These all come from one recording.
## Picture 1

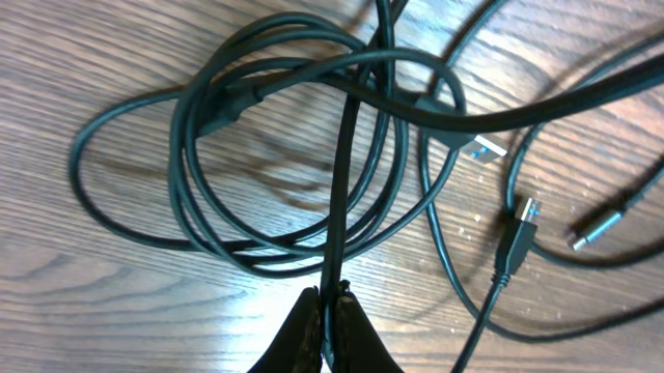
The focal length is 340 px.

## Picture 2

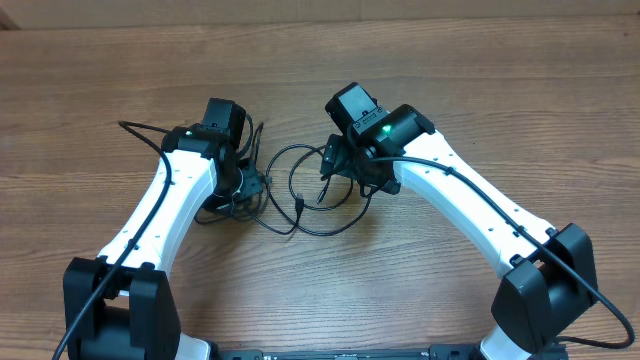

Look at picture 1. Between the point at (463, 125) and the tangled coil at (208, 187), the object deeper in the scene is the tangled coil at (208, 187).
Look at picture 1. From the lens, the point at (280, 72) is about 0.14 m away.
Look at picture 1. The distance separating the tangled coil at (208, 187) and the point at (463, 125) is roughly 0.11 m.
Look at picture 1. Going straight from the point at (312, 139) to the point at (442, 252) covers 0.09 m.
